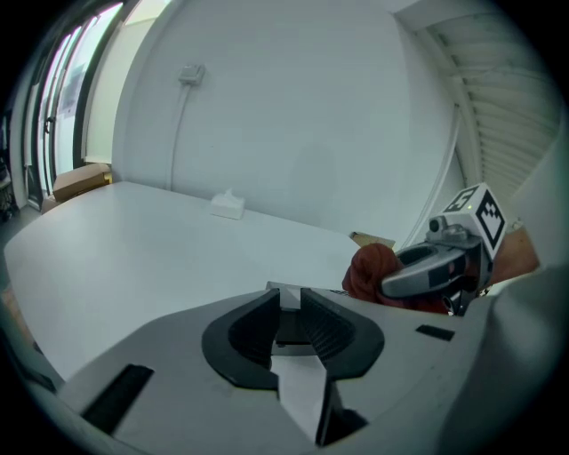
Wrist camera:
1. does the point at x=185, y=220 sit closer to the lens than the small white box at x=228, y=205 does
Yes.
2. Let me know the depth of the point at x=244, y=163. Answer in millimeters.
Somewhere near 510 mm.
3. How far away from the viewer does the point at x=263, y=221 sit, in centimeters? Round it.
Looks like 47 cm.
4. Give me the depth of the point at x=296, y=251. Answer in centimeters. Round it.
Roughly 38 cm from the viewpoint.
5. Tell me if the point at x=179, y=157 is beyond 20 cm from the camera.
Yes.
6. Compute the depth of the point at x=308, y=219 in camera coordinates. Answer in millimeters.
Looks like 702 mm.
